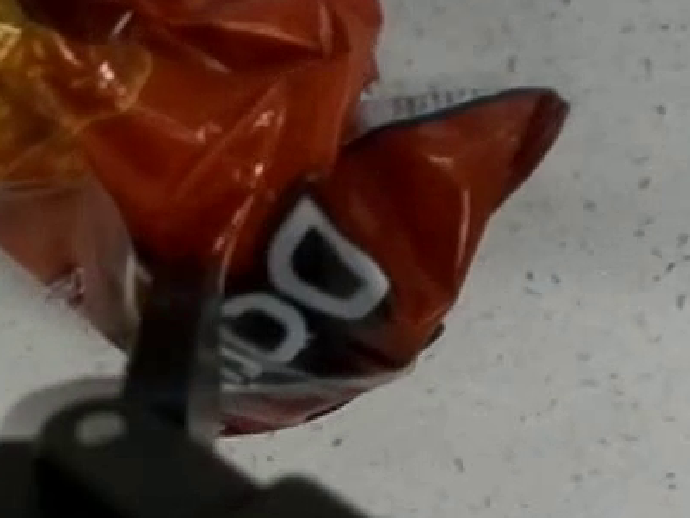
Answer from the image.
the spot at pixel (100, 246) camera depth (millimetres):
218
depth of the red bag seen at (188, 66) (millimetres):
205
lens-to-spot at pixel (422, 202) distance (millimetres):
205
